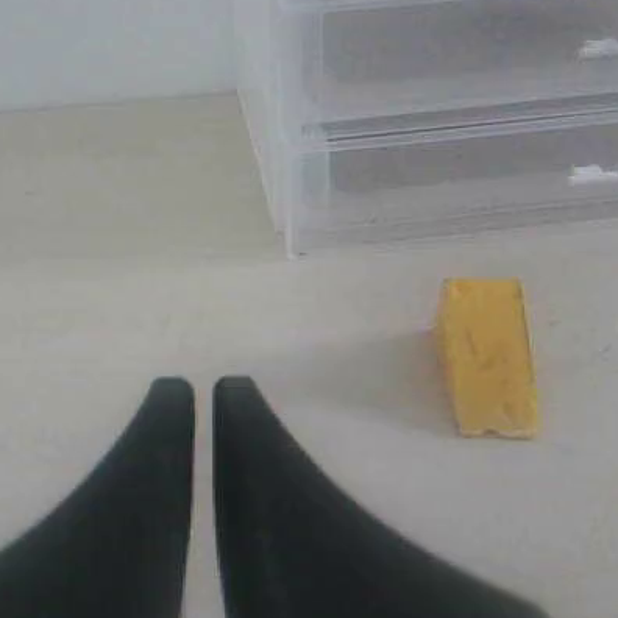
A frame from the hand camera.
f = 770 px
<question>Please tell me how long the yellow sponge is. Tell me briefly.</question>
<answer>Probably 2.8 in.</answer>
